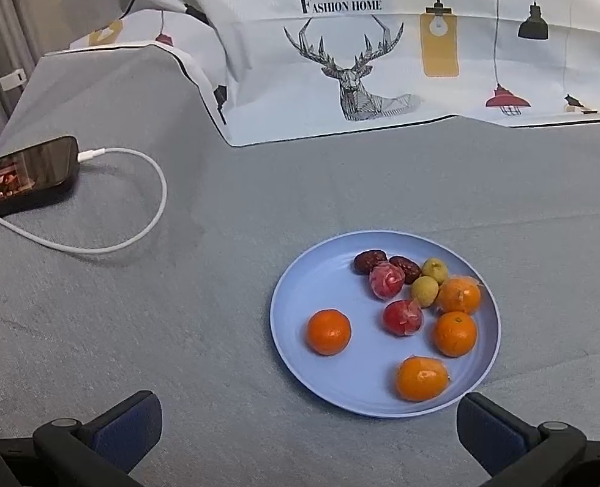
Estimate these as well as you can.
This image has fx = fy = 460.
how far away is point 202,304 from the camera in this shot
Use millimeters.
370

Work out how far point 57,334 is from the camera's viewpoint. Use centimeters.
25.1

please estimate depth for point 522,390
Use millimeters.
334

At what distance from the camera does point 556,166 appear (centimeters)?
54.7

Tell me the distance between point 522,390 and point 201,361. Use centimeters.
26.3

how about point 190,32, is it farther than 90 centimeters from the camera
No

